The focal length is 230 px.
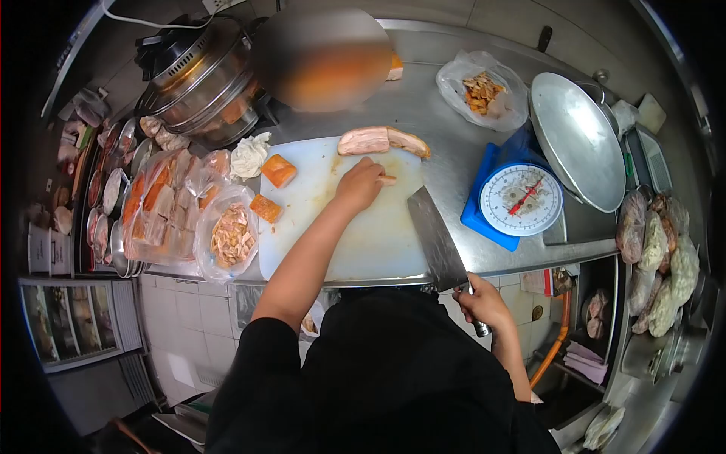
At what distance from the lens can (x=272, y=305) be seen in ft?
1.025

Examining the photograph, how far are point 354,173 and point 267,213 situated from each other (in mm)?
205

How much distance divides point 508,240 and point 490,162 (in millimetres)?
213

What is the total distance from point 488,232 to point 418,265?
207 millimetres

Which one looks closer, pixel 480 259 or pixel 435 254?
pixel 435 254

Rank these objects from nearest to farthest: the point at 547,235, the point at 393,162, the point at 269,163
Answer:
the point at 269,163 → the point at 393,162 → the point at 547,235

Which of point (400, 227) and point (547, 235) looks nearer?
point (400, 227)

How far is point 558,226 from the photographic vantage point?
94.2 cm

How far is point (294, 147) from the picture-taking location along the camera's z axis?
540mm

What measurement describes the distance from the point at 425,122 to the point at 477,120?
0.148m

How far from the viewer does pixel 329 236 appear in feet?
1.287

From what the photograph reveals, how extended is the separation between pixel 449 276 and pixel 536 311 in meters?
1.598

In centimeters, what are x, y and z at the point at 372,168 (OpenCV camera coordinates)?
(0.1, -12.4, 45.7)

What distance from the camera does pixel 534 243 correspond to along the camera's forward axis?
549 millimetres

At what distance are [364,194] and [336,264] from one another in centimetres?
16.8

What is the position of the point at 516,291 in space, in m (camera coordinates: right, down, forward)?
(1.105, 0.475, 1.485)

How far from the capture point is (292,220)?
514mm

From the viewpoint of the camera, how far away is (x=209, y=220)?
0.478 meters

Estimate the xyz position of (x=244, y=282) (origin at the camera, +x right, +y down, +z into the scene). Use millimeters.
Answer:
(-331, 138, 529)

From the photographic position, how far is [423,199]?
0.468 meters

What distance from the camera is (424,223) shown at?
0.478m

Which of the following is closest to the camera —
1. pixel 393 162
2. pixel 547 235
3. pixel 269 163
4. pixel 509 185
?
pixel 509 185

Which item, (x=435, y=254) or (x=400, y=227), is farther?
(x=400, y=227)
